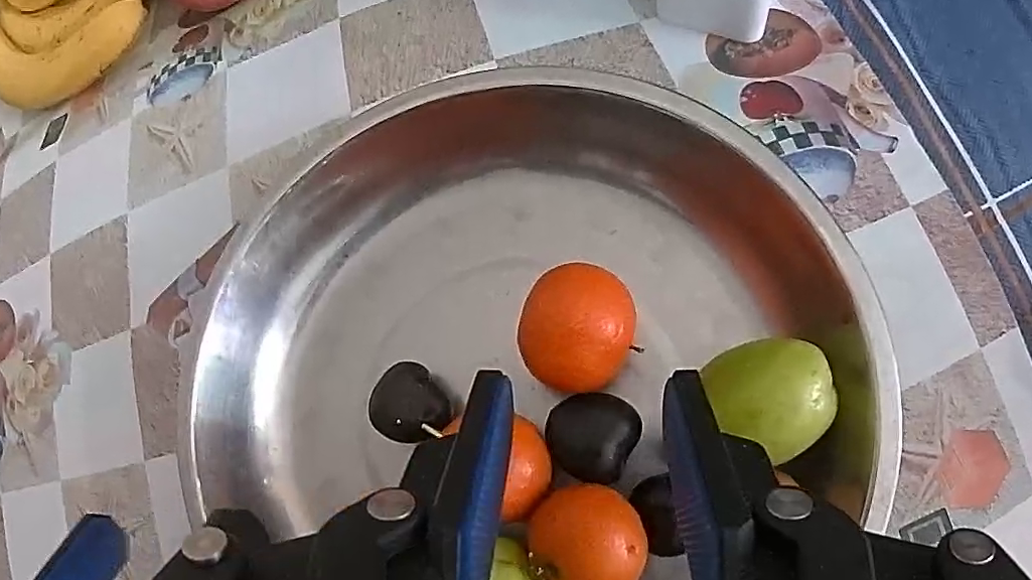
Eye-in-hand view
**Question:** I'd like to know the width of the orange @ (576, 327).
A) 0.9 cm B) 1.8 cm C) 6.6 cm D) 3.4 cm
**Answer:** D)

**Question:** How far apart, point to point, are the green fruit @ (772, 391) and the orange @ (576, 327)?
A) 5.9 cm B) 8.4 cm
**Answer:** A)

